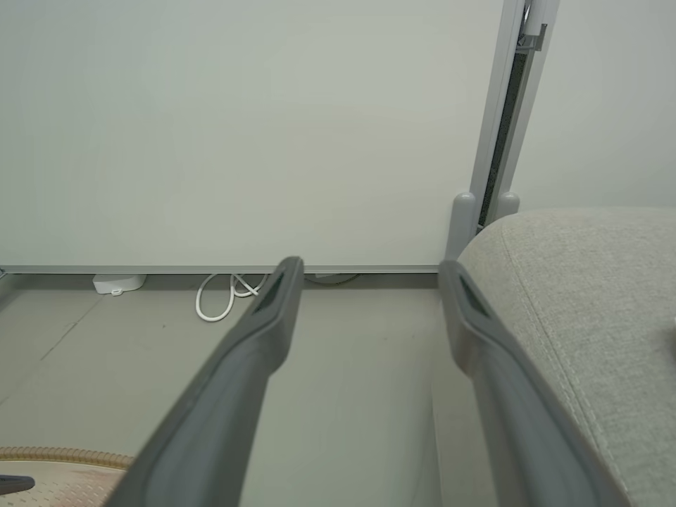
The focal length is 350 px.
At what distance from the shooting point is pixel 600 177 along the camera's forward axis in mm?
559

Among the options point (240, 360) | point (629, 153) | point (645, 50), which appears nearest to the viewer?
point (240, 360)

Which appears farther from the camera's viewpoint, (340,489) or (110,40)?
(110,40)

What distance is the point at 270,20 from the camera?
0.473 m

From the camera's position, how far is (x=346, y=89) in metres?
0.517

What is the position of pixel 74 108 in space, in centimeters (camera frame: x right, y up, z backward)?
(-40.8, 22.6, -55.8)

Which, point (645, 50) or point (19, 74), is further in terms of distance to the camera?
point (19, 74)

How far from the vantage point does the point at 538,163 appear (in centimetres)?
55.7

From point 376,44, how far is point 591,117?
362mm

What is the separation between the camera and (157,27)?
0.489 meters

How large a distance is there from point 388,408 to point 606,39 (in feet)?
2.095

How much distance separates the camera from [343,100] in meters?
0.525

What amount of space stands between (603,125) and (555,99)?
0.329 ft

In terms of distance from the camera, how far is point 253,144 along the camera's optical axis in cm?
57.5

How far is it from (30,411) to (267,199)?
498mm

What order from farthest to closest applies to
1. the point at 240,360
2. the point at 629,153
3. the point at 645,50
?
the point at 629,153, the point at 645,50, the point at 240,360

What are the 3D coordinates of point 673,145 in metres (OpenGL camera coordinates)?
(0.571, 0.185, -0.513)

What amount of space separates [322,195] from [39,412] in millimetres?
562

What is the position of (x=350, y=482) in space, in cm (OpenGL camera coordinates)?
(1.6, -30.2, -45.2)

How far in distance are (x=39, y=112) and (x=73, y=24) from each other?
15.7 centimetres

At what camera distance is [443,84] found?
501 millimetres

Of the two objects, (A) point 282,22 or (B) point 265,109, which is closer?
(A) point 282,22

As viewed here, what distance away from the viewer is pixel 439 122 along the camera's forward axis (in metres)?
0.533
